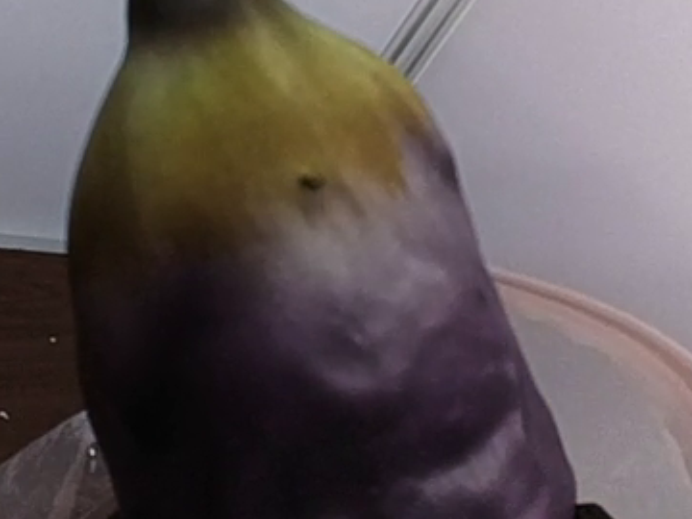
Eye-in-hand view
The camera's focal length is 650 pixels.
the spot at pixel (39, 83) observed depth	43.1cm
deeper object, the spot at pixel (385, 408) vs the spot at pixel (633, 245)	The spot at pixel (633, 245)
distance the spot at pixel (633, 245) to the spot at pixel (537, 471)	49.3cm
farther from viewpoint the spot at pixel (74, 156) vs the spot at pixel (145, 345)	The spot at pixel (74, 156)
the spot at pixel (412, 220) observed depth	6.3cm
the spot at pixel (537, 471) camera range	7.5cm
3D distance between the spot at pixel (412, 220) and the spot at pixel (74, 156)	49.3cm
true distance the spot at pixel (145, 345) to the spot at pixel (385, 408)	2.4cm
